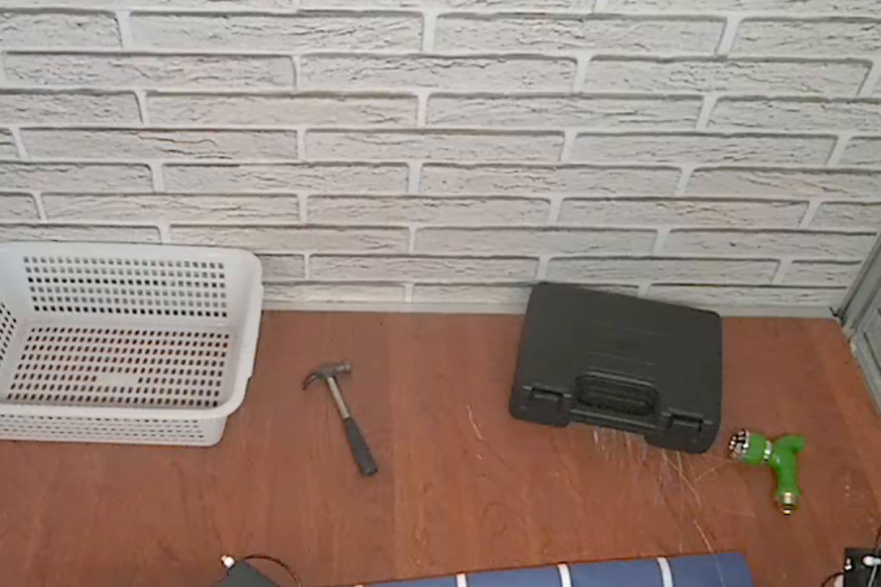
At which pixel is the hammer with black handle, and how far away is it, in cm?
(332, 373), 115.0 cm
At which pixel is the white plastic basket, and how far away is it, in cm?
(47, 341), 119.0 cm
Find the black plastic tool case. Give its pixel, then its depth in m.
(651, 367), 1.101 m
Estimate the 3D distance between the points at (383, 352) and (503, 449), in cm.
20.4
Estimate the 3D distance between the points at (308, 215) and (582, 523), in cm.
49.4
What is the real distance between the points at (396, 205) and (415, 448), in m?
0.298
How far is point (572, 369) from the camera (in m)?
1.094
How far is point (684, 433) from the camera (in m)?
1.058
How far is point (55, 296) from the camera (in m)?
1.191
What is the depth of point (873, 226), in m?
1.165
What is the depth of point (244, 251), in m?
1.166
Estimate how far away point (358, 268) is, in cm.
122.1
